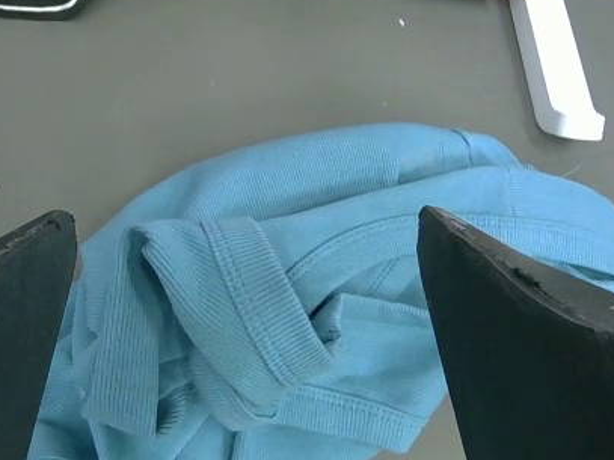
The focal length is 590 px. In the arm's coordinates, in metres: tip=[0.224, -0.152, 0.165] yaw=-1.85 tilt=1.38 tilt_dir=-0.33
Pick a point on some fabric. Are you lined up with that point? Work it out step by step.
Fabric: pixel (248, 349)
Spot straight below the gripper: (210, 278)
Error right in the picture ≈ 0.014 m
Error up in the picture ≈ -0.021 m
Picture right, in the arm's axes = (cos(yaw), sin(yaw)) = (cos(-1.85), sin(-1.85)) = (-0.276, -0.961)
Picture up, in the arm's axes = (-sin(yaw), cos(yaw)) = (0.961, -0.276)
Move = error right · picture right + error up · picture up = 0.014 · (-0.276, -0.961) + (-0.021) · (0.961, -0.276) = (-0.024, -0.008) m
Target = tip + move = (0.224, -0.152) + (-0.024, -0.008) = (0.200, -0.160) m
Length of the move = √((-0.024)² + (-0.008)²) = 0.025 m
Lined up (within 0.02 m)? 0.025 ≥ 0.02, so no
